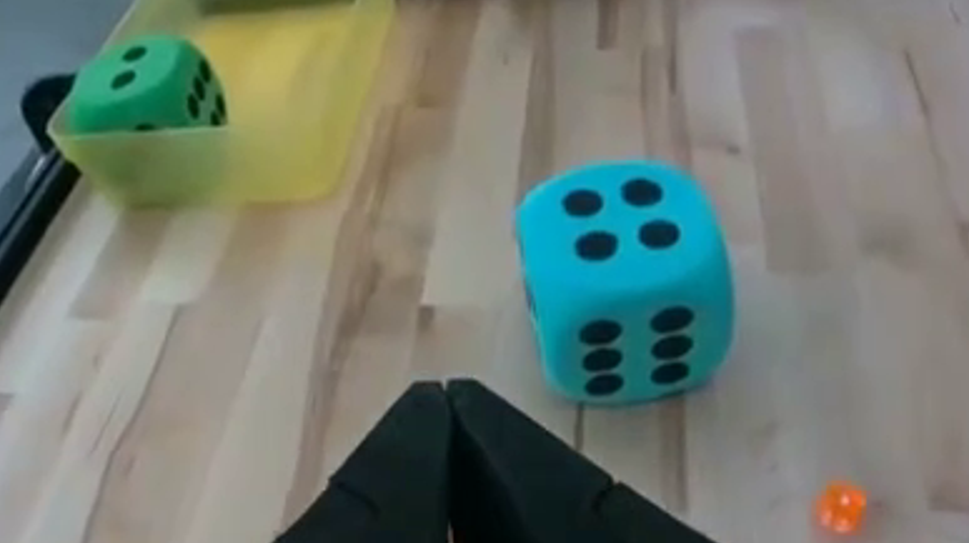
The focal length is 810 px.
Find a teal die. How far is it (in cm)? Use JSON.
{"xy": [622, 281], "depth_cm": 31.8}
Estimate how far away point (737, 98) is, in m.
0.491
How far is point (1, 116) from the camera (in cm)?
253.2
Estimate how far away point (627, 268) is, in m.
0.321
